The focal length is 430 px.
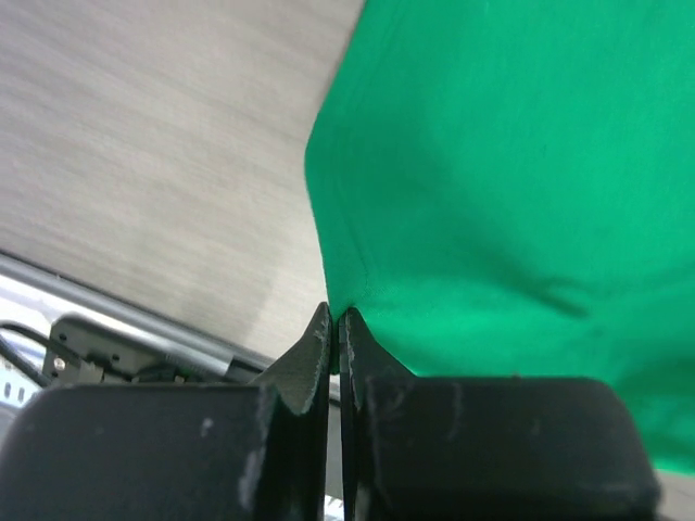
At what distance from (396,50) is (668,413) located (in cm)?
32.7

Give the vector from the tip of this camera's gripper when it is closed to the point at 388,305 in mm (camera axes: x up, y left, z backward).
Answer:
(-9, -29, -128)

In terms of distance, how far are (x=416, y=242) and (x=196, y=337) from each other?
0.18 meters

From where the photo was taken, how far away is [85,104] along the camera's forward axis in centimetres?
24.8

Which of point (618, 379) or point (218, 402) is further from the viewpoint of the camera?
point (618, 379)

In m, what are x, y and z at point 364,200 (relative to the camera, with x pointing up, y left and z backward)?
(0.038, -0.010, -0.262)

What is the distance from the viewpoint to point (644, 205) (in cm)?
25.5

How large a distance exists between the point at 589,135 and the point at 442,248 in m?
0.10

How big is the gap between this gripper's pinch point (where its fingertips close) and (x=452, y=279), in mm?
144

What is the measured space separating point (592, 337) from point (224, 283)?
262mm

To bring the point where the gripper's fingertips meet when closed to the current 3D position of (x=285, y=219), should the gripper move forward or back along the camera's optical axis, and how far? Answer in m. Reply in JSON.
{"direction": "forward", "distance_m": 0.127}

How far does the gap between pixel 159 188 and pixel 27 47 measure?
99 millimetres

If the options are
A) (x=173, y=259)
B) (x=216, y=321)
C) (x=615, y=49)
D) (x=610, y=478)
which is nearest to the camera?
(x=610, y=478)

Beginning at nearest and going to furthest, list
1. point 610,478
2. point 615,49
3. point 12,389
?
1. point 610,478
2. point 615,49
3. point 12,389

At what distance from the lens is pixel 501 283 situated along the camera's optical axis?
0.28m

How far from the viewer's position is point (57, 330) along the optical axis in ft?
1.05

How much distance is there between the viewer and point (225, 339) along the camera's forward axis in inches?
12.67

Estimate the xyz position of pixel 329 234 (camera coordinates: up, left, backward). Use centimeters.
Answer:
(1.8, 1.2, -27.7)

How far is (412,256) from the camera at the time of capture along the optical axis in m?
0.27

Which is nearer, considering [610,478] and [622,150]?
[610,478]

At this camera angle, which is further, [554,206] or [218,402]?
[554,206]

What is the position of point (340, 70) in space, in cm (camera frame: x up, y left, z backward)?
(10.7, 0.4, -23.5)

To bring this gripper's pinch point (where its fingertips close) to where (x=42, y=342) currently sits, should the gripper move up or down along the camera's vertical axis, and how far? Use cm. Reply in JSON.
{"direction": "down", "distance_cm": 4.2}

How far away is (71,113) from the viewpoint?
25.1 cm

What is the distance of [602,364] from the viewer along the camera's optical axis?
1.014 feet

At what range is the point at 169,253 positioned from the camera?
291 millimetres

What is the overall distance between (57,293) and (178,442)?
13.42 inches
